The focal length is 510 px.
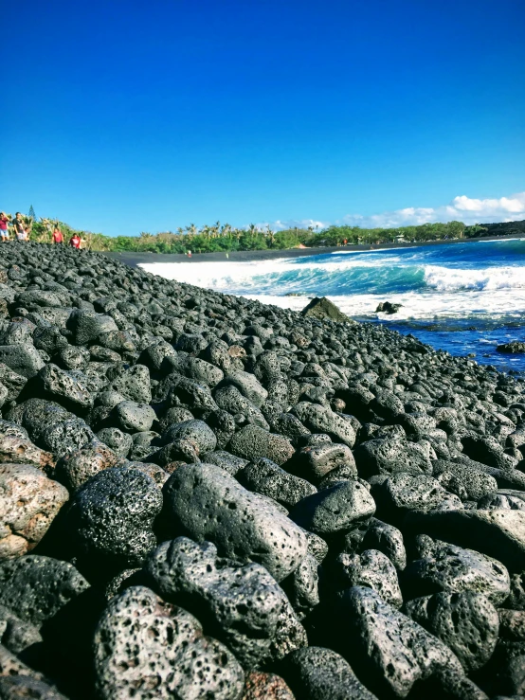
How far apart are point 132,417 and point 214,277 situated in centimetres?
3564

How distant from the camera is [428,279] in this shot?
2856 cm

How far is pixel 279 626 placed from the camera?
2.53 meters

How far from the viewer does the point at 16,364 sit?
4930mm

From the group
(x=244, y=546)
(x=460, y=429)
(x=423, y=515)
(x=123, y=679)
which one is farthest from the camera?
(x=460, y=429)

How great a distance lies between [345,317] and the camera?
16.2 m

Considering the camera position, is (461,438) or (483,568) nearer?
(483,568)

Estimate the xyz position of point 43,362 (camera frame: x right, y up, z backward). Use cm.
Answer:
(-222, -12, -518)

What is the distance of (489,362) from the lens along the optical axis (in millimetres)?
12031

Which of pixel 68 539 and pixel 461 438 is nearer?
pixel 68 539

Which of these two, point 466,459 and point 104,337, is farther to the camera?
point 104,337

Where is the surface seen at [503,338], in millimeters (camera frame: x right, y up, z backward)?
(6682, 315, -14164)

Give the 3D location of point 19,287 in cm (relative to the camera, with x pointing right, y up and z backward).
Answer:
(-445, 114, -935)

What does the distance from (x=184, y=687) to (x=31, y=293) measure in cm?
688

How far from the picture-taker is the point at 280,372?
21.9 ft

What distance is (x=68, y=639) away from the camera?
2.32 meters

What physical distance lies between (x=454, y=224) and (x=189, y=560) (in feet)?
271

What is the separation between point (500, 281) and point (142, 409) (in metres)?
24.0

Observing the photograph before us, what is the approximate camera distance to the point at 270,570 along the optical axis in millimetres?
2627

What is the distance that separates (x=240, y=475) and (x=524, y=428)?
4602mm

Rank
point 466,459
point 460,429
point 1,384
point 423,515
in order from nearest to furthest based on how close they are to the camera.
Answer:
point 423,515, point 1,384, point 466,459, point 460,429

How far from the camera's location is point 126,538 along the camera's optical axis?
105 inches

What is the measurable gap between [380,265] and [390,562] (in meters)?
36.0
